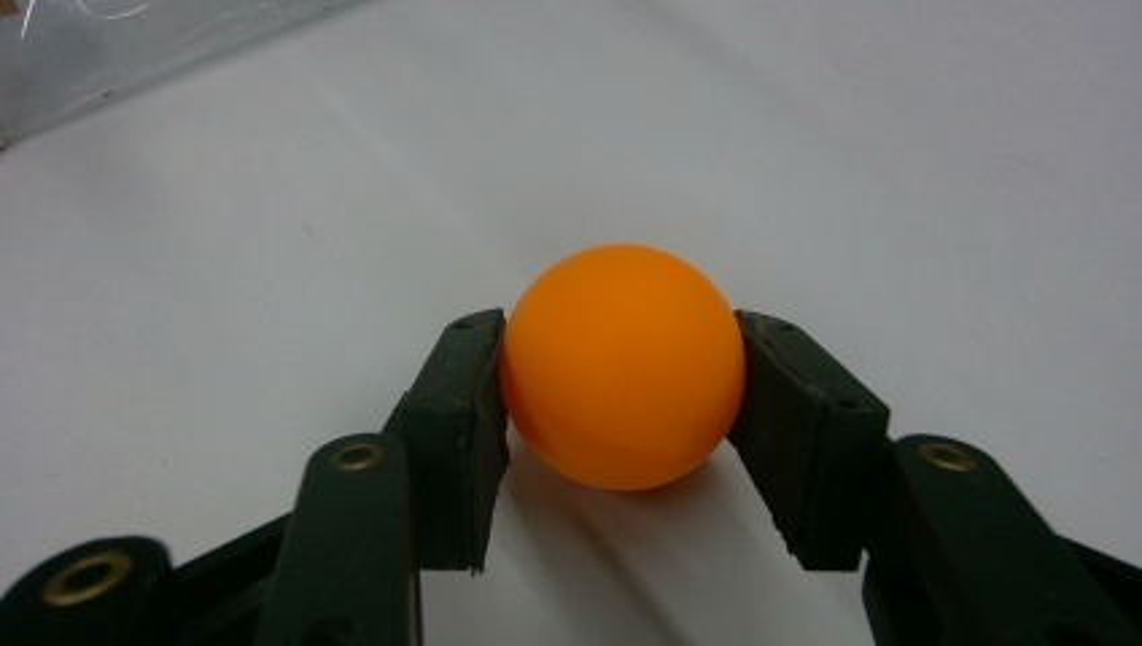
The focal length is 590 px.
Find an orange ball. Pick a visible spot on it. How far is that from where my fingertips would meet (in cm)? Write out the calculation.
Where the fingertips would meet: at (616, 356), depth ≈ 11.2 cm
Orange ball: at (623, 351), depth ≈ 7.0 cm
Ahead = object depth - fingertip depth = 7.0 - 11.2 = -4.2 cm
Right of the fingertips ≈ -0.2 cm
Down from the fingertips ≈ -0.3 cm
Total distance = √(ahead² + right² + down²) = √((-4.2)² + (-0.2)² + (-0.3)²) = 4.2 cm
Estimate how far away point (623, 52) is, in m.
0.17
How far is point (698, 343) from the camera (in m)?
0.07
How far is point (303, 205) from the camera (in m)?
0.14
